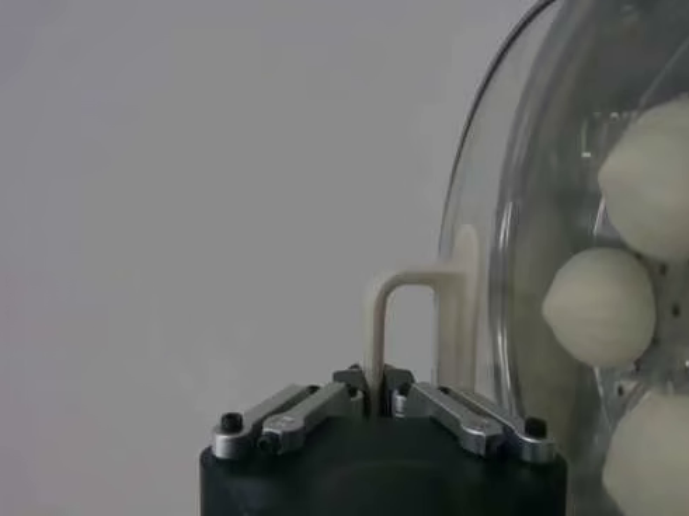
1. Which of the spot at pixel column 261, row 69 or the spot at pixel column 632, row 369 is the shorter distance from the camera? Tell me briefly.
That's the spot at pixel column 632, row 369.
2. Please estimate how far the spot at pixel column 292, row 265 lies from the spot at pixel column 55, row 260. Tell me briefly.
Roughly 10.9 inches in a straight line.
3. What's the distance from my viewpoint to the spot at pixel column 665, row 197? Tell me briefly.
Approximately 8.2 inches.
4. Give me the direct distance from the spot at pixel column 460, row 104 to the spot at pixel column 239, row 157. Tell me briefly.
Just about 10.2 inches.
